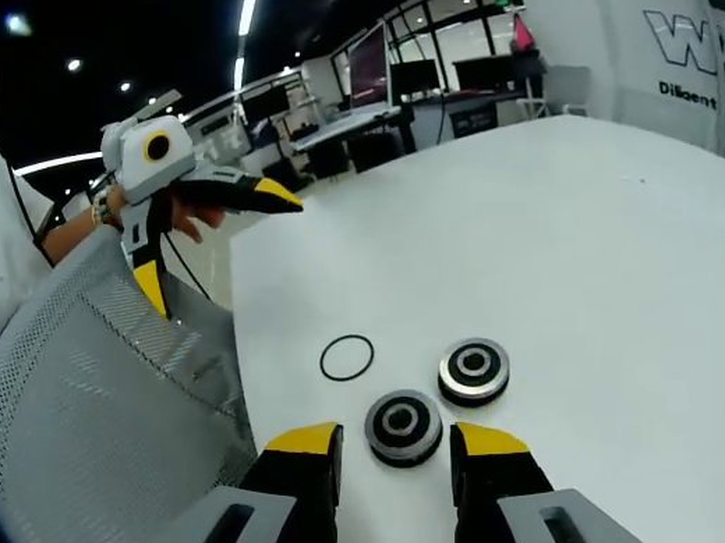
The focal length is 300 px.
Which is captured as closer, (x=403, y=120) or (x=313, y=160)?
(x=403, y=120)

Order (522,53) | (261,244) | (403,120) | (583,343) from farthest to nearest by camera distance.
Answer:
(522,53)
(403,120)
(261,244)
(583,343)

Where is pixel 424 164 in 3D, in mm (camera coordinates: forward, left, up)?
(550, -119, 213)

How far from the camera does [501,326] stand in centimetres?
19.2

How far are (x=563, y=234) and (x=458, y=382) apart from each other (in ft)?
0.686

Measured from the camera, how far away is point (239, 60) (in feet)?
11.468

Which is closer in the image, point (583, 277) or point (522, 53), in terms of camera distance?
point (583, 277)

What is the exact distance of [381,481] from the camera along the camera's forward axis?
0.132 m

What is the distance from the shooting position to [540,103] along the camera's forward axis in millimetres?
1758

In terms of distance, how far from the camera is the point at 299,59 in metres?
4.160

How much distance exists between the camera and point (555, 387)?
0.139 metres

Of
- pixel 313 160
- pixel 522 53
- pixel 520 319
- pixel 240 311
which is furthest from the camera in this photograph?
pixel 313 160

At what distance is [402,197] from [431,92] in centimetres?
261.1

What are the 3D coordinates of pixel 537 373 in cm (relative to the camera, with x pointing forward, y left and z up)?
(15.2, -10.7, -6.4)

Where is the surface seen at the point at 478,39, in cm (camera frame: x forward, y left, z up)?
(252.7, -128.7, 283.1)

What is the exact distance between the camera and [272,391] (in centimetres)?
20.8

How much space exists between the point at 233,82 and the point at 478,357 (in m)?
5.681

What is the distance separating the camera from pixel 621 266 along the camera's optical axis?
0.621 ft

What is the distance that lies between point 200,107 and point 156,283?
18.513 feet

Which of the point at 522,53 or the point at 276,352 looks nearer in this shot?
the point at 276,352

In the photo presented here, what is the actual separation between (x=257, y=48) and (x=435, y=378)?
5.073 meters

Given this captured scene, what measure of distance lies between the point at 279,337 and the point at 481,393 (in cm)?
18.4

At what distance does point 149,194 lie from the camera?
0.678ft
